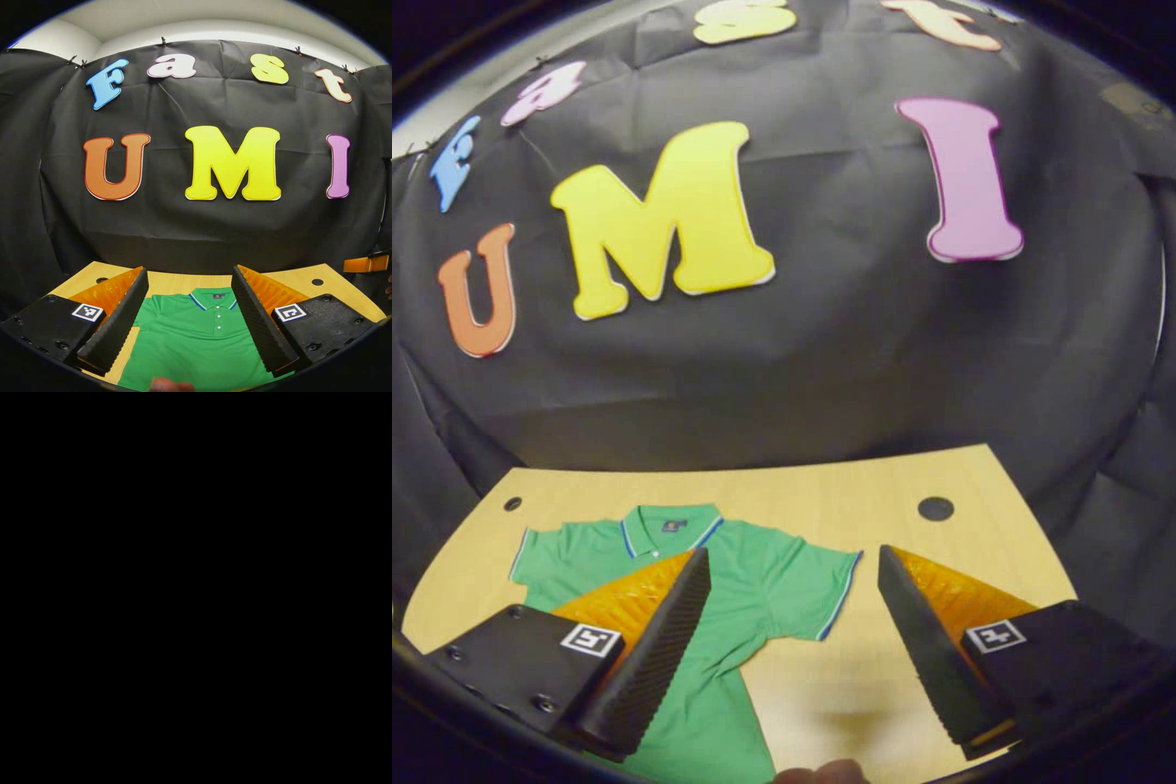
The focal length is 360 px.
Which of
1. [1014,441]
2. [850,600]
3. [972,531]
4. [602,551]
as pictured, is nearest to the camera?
[850,600]

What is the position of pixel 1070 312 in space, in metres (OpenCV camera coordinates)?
(0.456, -0.148, 0.401)

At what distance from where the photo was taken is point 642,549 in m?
0.448

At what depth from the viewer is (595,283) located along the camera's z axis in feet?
1.578

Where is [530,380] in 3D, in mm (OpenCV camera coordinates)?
(-516, -33, 573)

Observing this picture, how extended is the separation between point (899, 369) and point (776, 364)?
188 mm

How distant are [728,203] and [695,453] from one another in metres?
0.480

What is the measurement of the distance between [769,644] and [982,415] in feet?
1.668

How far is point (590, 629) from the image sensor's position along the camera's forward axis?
6.1 centimetres

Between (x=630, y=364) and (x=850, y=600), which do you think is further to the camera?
(x=630, y=364)

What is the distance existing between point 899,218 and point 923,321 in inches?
6.67

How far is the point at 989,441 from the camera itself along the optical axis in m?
0.549

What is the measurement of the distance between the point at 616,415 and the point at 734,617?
17.62 inches

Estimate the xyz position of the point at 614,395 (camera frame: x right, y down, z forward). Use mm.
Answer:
(-306, 6, 573)

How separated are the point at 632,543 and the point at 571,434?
0.317 meters

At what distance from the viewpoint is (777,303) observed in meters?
0.473

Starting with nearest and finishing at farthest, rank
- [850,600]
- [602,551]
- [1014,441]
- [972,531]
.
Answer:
[850,600]
[972,531]
[602,551]
[1014,441]

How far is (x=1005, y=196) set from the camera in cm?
33.8

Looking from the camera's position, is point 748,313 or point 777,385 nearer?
point 748,313

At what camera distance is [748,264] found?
1.484 feet

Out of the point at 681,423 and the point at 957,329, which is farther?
the point at 681,423

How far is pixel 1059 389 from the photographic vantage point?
0.469 m

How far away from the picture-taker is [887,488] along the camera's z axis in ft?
1.701
